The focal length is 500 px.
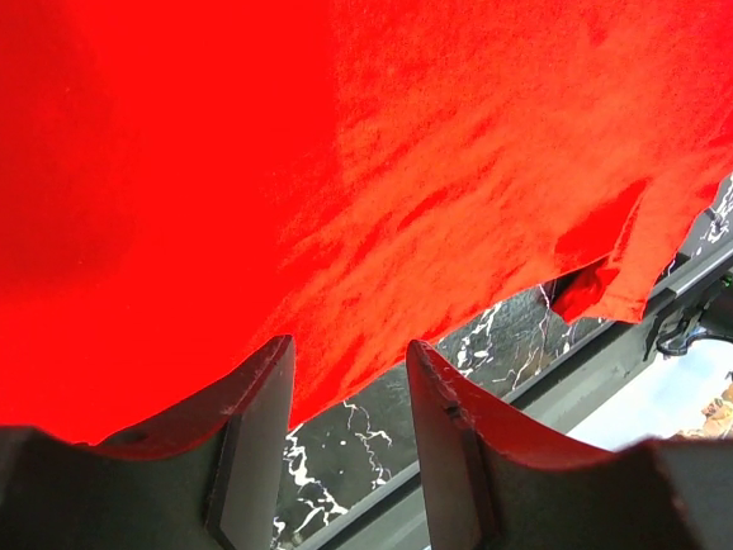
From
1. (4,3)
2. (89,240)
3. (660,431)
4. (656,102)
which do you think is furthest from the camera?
(660,431)

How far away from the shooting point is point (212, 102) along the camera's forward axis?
0.149 meters

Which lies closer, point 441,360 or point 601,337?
point 441,360

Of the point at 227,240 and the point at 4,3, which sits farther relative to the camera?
the point at 227,240

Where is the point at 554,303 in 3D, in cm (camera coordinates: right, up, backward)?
(13.6, -2.1, -35.9)

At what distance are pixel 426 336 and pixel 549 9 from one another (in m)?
0.169

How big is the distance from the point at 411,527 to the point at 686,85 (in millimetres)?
387

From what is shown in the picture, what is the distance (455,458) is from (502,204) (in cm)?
20.6

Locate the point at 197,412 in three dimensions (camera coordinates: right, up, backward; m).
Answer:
(-0.029, -0.024, -0.084)

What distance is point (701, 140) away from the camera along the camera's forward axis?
35.5 cm

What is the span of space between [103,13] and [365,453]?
274 mm

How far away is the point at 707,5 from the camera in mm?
274

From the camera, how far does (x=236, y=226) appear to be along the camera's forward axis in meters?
0.176

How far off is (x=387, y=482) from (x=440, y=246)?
0.200 meters

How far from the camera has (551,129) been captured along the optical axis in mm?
250

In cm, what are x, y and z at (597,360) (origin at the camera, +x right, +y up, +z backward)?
(22.2, -8.2, -47.6)

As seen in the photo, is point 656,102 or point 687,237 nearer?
point 656,102

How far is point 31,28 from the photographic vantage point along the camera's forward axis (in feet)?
0.381

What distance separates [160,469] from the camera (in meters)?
0.047

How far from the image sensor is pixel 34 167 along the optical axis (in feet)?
0.429

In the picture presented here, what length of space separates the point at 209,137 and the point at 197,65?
0.85 inches

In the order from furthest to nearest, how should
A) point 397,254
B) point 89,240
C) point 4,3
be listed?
point 397,254 → point 89,240 → point 4,3

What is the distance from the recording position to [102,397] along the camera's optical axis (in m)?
0.179
